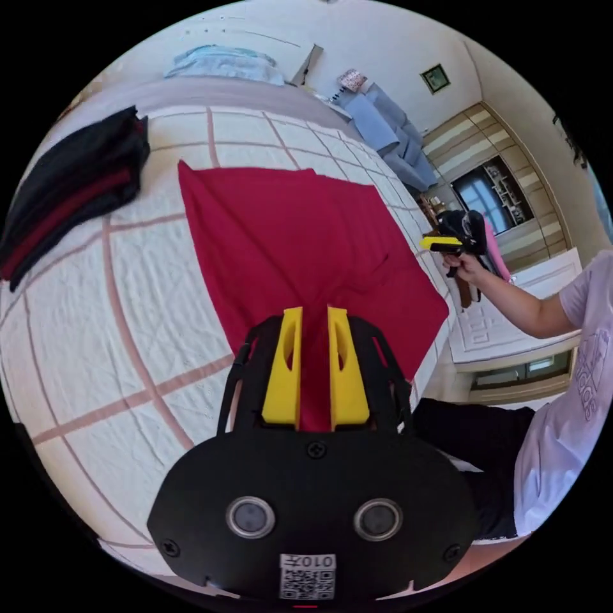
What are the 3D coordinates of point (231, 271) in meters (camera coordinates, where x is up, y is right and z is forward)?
(0.049, -0.089, 0.193)

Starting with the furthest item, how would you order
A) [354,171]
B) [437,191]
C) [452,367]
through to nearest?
1. [437,191]
2. [452,367]
3. [354,171]

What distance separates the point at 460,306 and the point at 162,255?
2.994 feet

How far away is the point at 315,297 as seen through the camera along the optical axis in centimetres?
23.9

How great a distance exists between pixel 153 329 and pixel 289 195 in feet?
0.95

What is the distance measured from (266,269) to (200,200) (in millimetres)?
141

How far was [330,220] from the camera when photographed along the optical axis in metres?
0.30

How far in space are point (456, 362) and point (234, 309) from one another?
2.73m

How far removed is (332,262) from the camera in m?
0.28

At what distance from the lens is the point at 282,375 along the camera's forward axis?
78mm

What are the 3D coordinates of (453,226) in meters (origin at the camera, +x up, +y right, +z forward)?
(0.324, 0.546, 0.489)

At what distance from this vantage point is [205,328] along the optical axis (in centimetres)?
16.9

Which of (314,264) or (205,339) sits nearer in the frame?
(205,339)

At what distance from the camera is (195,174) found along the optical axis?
0.623ft

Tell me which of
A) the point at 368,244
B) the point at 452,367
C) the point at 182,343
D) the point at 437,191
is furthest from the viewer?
the point at 437,191

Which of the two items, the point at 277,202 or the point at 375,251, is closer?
the point at 277,202

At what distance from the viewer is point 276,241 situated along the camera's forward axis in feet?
0.77

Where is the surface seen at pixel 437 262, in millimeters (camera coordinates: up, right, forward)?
(207, 529, 600)

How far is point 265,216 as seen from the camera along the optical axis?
0.779 ft

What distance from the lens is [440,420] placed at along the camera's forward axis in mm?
381

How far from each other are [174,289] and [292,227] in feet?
0.61

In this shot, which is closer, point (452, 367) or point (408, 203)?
point (408, 203)

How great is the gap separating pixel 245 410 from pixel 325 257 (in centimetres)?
24.8
